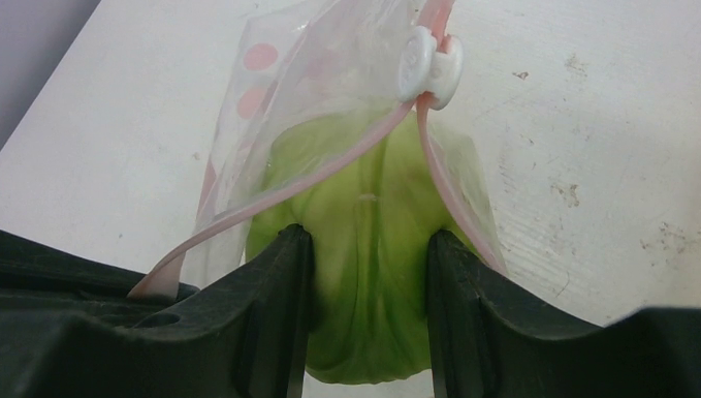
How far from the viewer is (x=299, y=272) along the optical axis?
0.114 metres

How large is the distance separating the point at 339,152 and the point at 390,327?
2.13 inches

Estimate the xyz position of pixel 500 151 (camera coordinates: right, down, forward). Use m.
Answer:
(0.109, -0.035, 0.319)

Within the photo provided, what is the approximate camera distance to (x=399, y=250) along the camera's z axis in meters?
0.130

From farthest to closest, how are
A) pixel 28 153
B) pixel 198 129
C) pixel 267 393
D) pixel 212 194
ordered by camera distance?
pixel 28 153, pixel 198 129, pixel 212 194, pixel 267 393

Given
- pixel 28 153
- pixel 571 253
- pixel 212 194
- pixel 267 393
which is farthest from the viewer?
pixel 28 153

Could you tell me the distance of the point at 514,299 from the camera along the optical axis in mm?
84

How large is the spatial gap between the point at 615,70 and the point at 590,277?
0.149 meters

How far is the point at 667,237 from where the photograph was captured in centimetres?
27.1

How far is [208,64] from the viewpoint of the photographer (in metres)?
0.428

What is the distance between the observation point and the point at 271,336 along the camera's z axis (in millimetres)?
83

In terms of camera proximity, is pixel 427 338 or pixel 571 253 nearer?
pixel 427 338

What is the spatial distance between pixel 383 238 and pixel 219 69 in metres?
0.347

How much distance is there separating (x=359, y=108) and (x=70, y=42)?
1.690 ft

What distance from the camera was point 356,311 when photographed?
13.1 centimetres

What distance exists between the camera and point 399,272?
0.130 meters

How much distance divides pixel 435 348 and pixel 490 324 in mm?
45

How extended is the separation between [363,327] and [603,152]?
0.806 feet

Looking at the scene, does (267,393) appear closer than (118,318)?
Yes

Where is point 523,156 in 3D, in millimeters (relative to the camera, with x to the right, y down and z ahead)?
(124, -30, 312)

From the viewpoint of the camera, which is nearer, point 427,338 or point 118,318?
point 118,318

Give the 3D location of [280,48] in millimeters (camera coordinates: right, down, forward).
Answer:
(-62, -134, 397)

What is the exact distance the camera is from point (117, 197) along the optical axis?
42.6 cm
